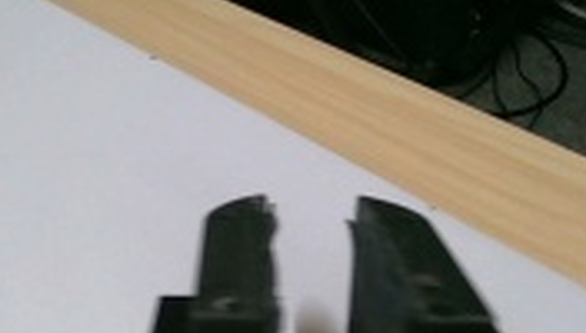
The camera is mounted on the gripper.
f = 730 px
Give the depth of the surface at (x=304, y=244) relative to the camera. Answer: 0.325 m
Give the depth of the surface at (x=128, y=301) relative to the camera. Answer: 0.305 m
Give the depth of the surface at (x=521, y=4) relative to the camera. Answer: 1.546 m
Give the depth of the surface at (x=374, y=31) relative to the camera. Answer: 1.537 m
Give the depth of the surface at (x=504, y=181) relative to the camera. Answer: 0.380 m
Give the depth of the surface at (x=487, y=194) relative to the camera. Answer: 0.374 m
